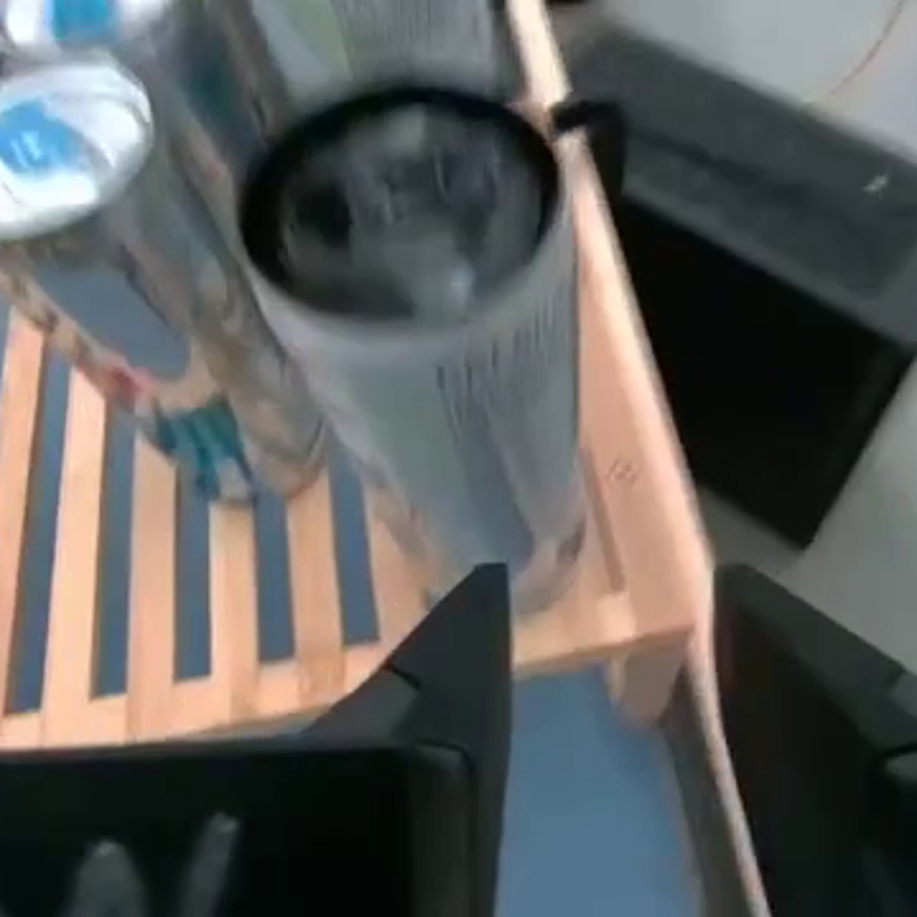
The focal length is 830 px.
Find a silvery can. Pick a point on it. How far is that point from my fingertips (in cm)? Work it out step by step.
Where the fingertips would meet: pixel (621, 602), depth ~ 10.9 cm
Silvery can: pixel (49, 182), depth ~ 17.1 cm
Forward = object depth - fingertip depth = 17.1 - 10.9 = 6.2 cm
Right of the fingertips ~ -11.4 cm
Down from the fingertips ~ -7.8 cm
Distance = sqrt(forward**2 + right**2 + down**2) = sqrt(6.2**2 + (-11.4)**2 + (-7.8)**2) = 15.1 cm
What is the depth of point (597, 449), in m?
0.28
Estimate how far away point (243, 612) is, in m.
0.26
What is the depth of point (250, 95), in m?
0.23
